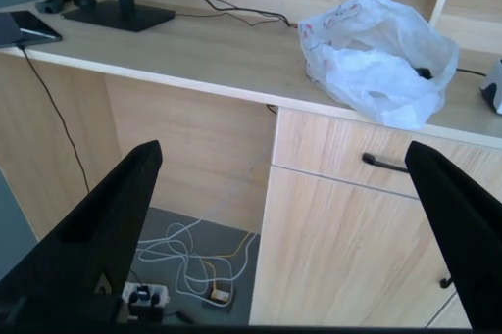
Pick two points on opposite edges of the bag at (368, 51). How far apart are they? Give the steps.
Real size ≈ 25.7 cm
Edges: (309, 18), (444, 93)
Apparent size = √((444 − 309)² + (93 − 18)²) = 154 px
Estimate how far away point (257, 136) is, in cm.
113.3
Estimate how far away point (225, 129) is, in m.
1.151
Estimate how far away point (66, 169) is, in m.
1.098
